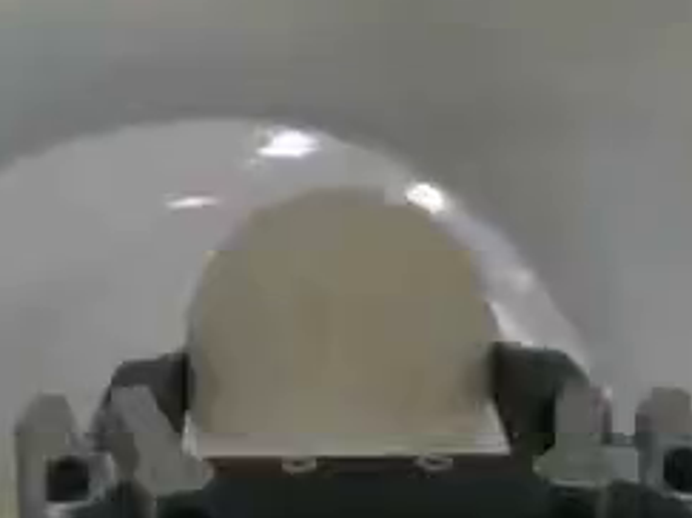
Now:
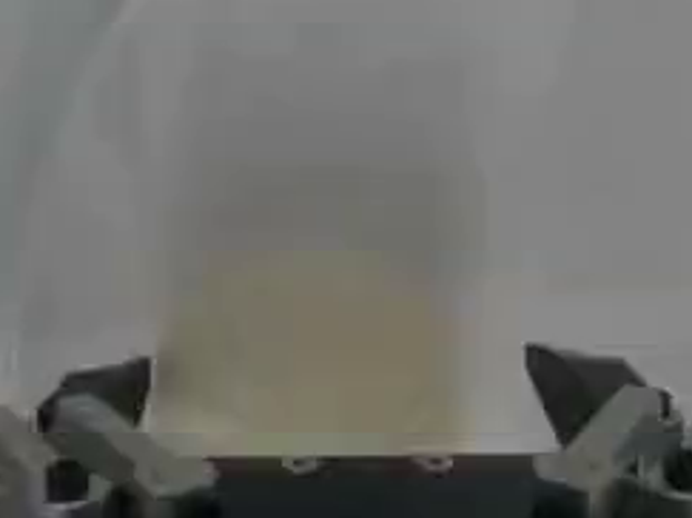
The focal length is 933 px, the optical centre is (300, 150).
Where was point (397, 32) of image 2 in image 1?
[65, 314]
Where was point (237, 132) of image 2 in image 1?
out of view
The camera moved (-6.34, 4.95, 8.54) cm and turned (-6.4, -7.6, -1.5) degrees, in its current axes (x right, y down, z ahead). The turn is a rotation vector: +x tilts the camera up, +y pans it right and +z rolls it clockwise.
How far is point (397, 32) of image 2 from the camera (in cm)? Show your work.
Same point in image 1: (65, 314)
Lens distortion: small
With the camera's turn undone = (65, 314) rotated by (6.4, 7.6, 1.5) degrees = (193, 201)
Parallax in x = 193 − 397 = -204 px
Pixels from centre = 193 − 300 = -107 px
Depth = (focal length × move right − pixels from centre × move ahead) / parallax = (933 × (-6.34) − (-107) × 8.54) / (-204) = (-5915.22 − (-913.78)) / (-204) = -5001.44 / (-204) = 24.5 cm
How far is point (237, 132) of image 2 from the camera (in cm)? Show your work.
Same point in image 1: out of view, so can't triangulate
Depth ≈ 24.5 cm
